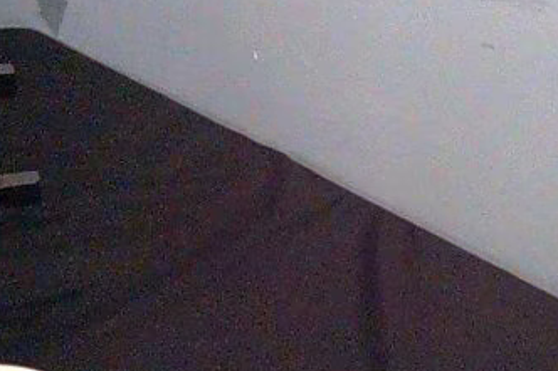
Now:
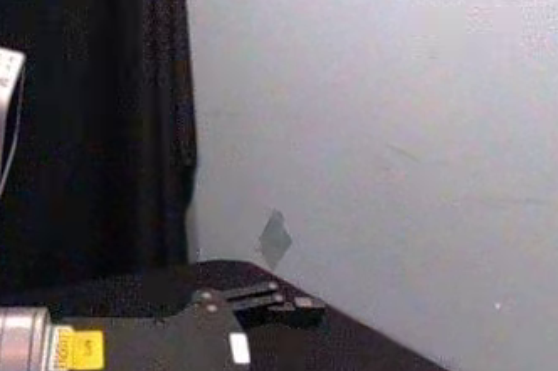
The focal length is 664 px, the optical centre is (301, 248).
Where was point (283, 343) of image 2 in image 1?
[56, 113]
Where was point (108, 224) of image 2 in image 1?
out of view
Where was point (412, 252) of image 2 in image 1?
[175, 4]
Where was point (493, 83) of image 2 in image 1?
out of view
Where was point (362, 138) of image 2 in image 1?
out of view
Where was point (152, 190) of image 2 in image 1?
out of view
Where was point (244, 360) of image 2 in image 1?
out of view
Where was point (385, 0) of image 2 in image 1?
out of view
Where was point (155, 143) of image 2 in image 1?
out of view
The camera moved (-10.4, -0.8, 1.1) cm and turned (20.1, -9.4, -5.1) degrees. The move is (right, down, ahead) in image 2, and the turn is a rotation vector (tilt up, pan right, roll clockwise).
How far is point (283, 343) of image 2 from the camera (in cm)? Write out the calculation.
In image 1: (56, 113)
Lens distortion: small
Corrected for the turn = (56, 113) rotated by (-20.1, 9.4, 5.1) degrees = (179, 334)
Shift in x = 179 - 283 = -104 px
Pixels from centre = 179 - 301 = -122 px
Depth = (focal length * move right - pixels from centre * move ahead) / shift = (664 * (-10.4) - (-122) * 1.1) / (-104) = (-6905.6 - (-134.2)) / (-104) = -6771.4 / (-104) = 65.1 cm
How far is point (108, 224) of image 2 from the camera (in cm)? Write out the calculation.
In image 1: out of view, so can't triangulate
Depth by eye ≈ 95.7 cm
